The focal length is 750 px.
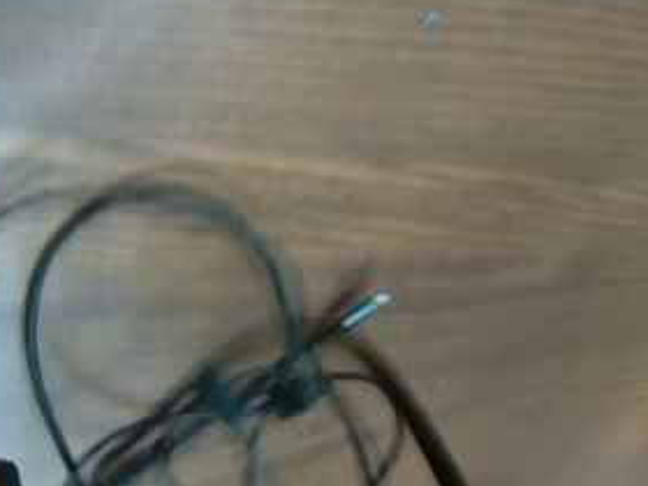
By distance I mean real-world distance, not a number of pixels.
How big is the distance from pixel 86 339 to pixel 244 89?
0.127 m

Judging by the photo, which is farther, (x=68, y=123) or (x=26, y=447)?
(x=26, y=447)

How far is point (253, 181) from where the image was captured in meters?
0.339

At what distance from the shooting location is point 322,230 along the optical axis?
37.1cm

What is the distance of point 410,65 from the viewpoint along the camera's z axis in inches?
13.93

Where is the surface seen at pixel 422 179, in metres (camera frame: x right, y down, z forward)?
(0.052, -0.033, 0.389)

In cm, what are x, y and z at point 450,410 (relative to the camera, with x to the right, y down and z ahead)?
(8.4, 11.1, 49.5)

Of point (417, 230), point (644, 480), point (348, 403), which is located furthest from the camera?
point (644, 480)

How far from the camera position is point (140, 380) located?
35.7cm

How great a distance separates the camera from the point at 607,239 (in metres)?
0.499

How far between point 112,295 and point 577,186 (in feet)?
0.936

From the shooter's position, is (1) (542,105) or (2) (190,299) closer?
(2) (190,299)

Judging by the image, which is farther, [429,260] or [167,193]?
[429,260]

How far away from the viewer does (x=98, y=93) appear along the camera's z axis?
0.288 meters

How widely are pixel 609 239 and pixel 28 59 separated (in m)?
0.381

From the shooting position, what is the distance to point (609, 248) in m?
0.506

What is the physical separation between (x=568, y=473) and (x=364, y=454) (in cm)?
24.7

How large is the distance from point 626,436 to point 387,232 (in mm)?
388

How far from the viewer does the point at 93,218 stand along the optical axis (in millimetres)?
310

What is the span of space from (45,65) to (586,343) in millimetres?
422

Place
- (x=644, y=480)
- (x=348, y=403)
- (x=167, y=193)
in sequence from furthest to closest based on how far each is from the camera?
1. (x=644, y=480)
2. (x=348, y=403)
3. (x=167, y=193)

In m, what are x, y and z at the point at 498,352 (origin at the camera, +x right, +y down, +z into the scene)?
(0.117, 0.073, 0.495)

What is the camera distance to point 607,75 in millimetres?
425
